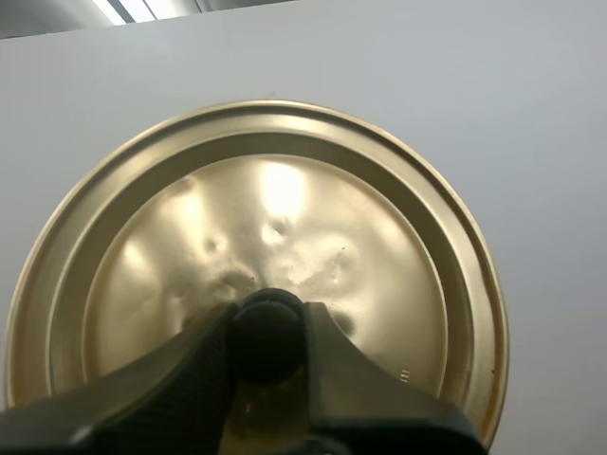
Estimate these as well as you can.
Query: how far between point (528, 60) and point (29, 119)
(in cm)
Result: 45.2 cm.
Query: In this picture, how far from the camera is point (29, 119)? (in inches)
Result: 13.4 in.
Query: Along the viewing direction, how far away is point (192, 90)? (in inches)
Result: 13.2 in.
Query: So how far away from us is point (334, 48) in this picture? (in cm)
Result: 33.1 cm.
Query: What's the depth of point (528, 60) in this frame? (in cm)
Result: 31.4 cm.
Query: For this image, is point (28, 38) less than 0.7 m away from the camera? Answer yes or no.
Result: Yes.
